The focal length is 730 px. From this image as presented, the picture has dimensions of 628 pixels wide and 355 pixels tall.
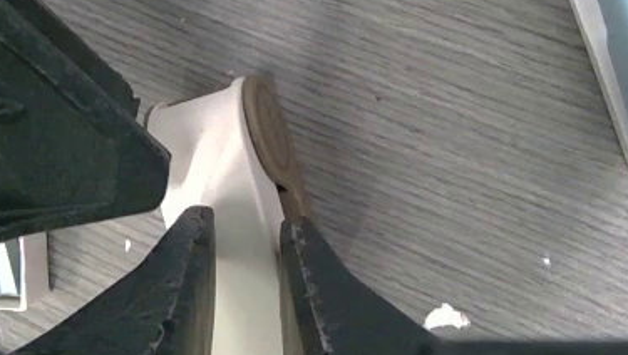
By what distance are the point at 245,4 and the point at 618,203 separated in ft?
0.32

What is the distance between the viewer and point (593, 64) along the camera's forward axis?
0.16 meters

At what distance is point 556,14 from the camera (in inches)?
6.46

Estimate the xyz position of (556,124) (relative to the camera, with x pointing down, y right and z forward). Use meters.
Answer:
(-0.012, 0.054, 0.167)

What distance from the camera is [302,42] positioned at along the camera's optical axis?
0.17 meters

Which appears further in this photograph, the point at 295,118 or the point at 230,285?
the point at 295,118

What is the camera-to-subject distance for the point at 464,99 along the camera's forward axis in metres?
0.17

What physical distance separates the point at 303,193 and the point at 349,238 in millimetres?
16

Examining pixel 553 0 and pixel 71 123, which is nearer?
pixel 71 123

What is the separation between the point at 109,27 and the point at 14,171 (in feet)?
0.24

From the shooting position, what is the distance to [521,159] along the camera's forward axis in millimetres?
169

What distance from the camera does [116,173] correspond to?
0.13 m

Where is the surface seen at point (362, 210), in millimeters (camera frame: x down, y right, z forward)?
(8, 11, 177)

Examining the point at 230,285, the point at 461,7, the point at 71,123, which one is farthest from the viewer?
the point at 461,7

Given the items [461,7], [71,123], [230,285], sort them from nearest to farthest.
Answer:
1. [71,123]
2. [230,285]
3. [461,7]

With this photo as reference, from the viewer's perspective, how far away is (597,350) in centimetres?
3.6

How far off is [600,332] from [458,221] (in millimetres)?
40

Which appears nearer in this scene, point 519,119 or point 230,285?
point 230,285

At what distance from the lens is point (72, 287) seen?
193 millimetres

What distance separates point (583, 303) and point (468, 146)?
1.75 inches

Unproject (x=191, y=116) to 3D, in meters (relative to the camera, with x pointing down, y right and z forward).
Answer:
(-0.013, -0.026, 0.153)

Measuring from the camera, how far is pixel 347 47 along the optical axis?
171mm
